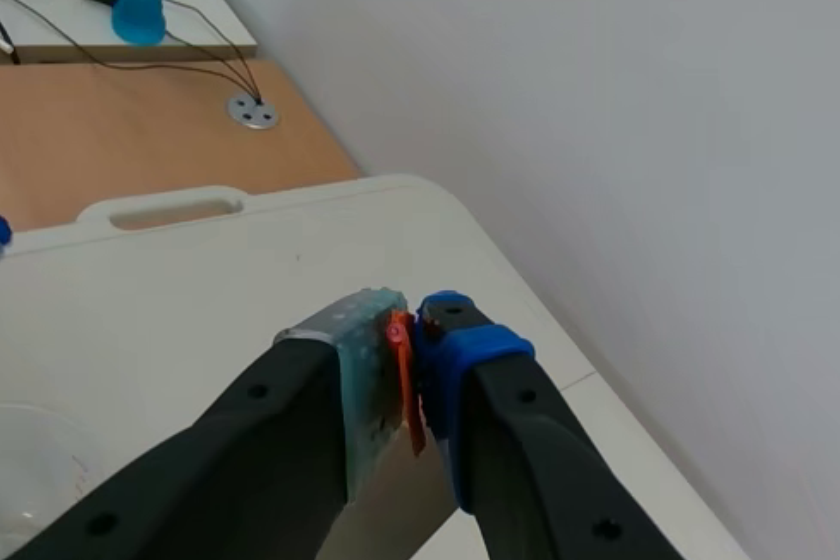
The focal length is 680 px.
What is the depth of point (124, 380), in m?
0.42
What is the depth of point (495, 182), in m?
0.82
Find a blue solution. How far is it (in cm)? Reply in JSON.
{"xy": [136, 12], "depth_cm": 90.3}
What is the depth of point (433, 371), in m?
0.12
